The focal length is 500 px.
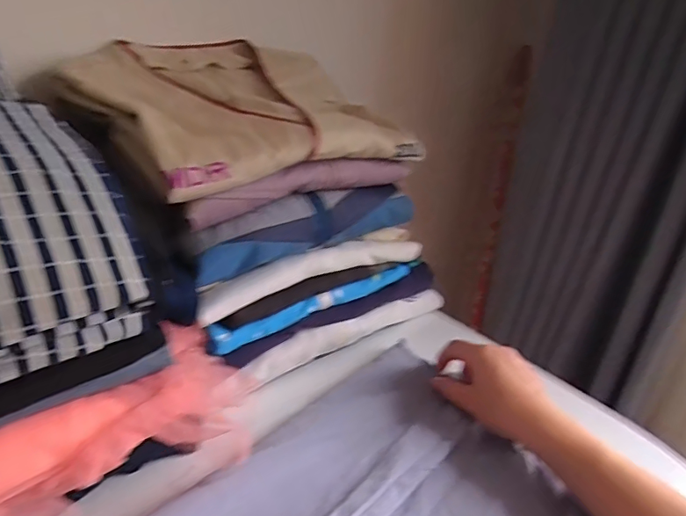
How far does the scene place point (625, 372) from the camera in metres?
0.954

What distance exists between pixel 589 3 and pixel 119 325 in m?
0.815

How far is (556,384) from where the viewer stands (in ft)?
1.750

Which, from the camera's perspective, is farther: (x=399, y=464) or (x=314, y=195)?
(x=314, y=195)

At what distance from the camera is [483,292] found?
105.6cm

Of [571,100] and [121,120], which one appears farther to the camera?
[571,100]

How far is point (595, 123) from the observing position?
788 millimetres

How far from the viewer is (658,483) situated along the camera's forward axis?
0.357 meters

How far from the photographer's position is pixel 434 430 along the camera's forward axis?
44.4 cm

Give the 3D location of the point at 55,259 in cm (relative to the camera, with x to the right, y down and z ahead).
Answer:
(-13.5, 0.1, 23.5)

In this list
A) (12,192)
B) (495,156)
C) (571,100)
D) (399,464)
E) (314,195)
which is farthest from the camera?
(495,156)

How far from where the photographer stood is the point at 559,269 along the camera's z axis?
91.9 cm

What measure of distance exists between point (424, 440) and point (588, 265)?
0.596 meters

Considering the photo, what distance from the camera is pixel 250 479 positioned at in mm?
385

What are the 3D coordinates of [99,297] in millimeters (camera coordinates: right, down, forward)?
(-116, 19, 238)

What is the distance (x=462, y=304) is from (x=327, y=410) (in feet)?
2.301

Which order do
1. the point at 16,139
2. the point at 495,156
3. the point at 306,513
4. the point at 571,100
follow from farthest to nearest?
the point at 495,156 > the point at 571,100 > the point at 306,513 > the point at 16,139

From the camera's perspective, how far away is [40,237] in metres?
0.236

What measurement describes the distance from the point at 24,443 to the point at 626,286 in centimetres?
88.3

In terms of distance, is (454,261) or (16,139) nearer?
(16,139)

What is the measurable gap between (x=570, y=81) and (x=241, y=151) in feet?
2.140

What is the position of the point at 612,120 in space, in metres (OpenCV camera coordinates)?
(0.412, -0.209, 0.762)

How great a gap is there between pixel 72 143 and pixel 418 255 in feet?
1.323
